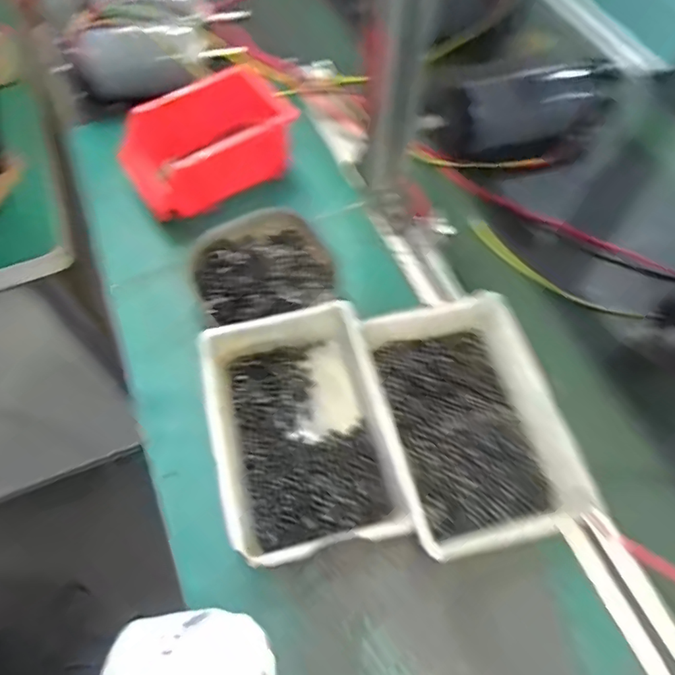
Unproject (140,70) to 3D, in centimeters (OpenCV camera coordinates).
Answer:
(-25.6, -34.7, 65.9)

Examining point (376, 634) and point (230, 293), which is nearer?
point (376, 634)

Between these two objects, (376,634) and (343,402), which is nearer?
(376,634)

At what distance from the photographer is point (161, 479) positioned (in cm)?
44.1

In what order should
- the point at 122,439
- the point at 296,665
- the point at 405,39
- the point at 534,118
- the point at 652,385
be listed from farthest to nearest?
the point at 122,439, the point at 534,118, the point at 652,385, the point at 405,39, the point at 296,665

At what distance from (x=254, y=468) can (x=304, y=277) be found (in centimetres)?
20.4

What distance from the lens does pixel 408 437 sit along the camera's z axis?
1.435ft

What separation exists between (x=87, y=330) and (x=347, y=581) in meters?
0.50

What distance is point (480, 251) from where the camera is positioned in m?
0.54

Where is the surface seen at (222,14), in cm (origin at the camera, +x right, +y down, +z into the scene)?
(-15.7, -44.1, 69.3)

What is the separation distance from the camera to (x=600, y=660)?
0.37m

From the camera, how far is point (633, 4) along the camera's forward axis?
32.94 inches

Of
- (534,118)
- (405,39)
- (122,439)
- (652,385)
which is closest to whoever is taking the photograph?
(405,39)

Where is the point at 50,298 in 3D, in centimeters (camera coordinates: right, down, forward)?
(-35.6, -4.8, 62.8)

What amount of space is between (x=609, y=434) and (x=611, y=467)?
0.105 ft

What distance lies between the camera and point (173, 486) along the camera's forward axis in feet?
1.44

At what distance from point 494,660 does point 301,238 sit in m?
0.42

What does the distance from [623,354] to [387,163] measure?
31.1cm

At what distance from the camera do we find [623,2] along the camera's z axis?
0.84 metres

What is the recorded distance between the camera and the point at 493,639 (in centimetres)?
38.6

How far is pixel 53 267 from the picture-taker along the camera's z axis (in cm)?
55.9

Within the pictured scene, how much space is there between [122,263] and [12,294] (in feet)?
0.48
